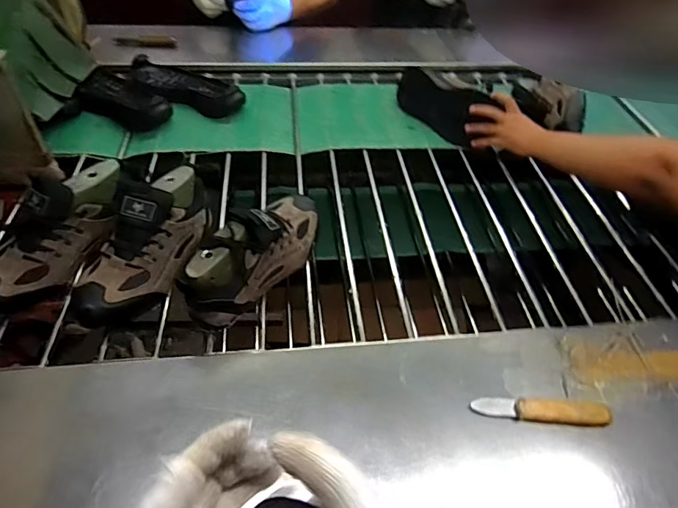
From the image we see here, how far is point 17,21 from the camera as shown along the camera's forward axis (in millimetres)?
898

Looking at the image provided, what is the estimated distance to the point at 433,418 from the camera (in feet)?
1.796

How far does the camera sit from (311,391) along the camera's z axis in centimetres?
56.7

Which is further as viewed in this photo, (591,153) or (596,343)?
(591,153)

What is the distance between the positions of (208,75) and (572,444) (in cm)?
106.2

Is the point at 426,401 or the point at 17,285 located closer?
the point at 426,401

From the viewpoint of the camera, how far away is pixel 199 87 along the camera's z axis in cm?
106.6

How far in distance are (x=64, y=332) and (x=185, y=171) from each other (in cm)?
40.6

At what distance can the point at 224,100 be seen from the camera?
99.3 cm

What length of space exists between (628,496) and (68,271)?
764 millimetres

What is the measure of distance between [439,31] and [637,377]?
115.3 cm

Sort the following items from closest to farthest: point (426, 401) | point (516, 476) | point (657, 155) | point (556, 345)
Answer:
point (516, 476) < point (426, 401) < point (556, 345) < point (657, 155)

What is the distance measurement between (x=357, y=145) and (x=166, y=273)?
494 mm

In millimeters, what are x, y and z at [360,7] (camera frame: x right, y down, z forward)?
(78, -889, 1673)

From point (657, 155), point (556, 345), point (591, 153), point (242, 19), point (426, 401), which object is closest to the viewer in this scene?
point (426, 401)

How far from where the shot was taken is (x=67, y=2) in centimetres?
108.2

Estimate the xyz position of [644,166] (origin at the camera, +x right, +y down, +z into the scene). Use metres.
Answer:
(0.478, -0.137, 0.725)

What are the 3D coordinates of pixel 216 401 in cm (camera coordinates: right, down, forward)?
(-14.2, 17.1, 54.0)

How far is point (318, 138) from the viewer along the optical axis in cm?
99.1

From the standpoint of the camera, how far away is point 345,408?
0.555 meters

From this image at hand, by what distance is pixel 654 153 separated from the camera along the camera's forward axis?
71.2 cm

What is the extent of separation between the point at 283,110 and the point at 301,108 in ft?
0.147
